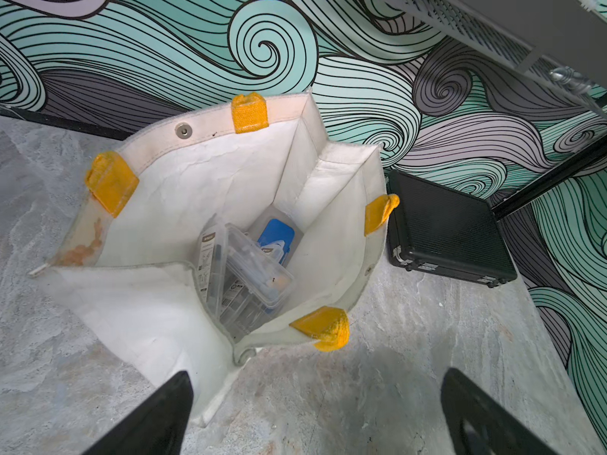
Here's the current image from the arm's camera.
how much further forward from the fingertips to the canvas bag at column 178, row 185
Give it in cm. 19 centimetres.
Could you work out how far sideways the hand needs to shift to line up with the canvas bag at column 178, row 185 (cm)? 14 centimetres left.
